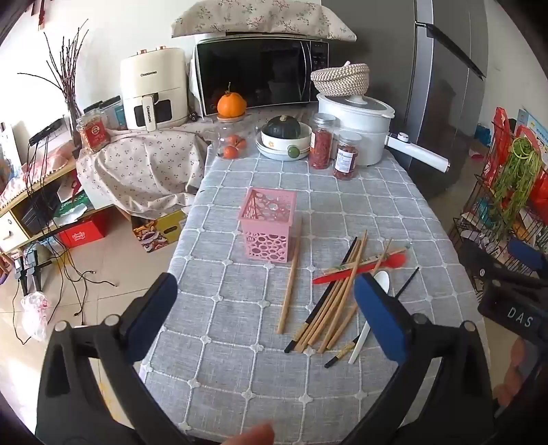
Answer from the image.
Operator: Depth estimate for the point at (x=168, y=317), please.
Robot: 27.0 cm
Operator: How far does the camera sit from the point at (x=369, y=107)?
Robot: 46.6 cm
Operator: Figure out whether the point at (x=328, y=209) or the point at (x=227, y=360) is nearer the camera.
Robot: the point at (x=227, y=360)
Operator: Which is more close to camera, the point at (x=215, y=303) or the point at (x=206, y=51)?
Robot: the point at (x=215, y=303)
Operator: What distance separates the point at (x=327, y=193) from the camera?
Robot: 47.6 cm
